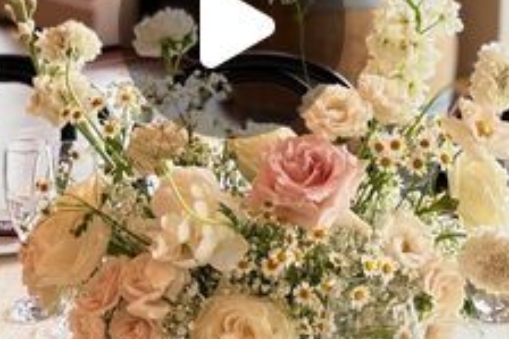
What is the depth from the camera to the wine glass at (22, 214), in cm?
165.6
